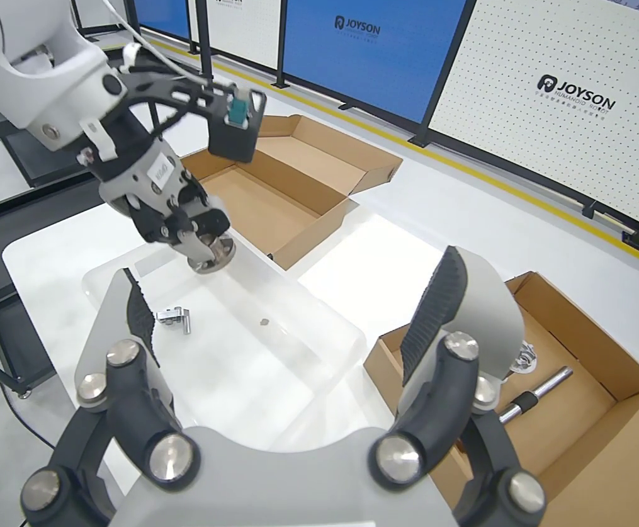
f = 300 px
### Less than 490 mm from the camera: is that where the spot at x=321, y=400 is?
Yes

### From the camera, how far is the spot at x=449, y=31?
1528 mm

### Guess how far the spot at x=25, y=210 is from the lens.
762 mm

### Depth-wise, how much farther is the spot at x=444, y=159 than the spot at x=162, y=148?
1660 mm

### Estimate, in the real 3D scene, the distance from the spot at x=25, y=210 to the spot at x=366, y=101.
1964 mm

